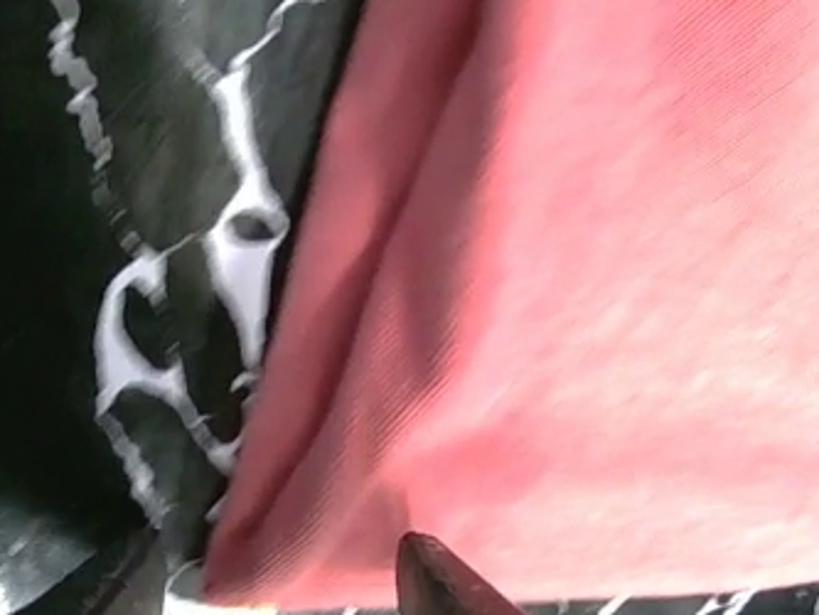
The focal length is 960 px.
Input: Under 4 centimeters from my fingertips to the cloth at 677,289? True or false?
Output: false
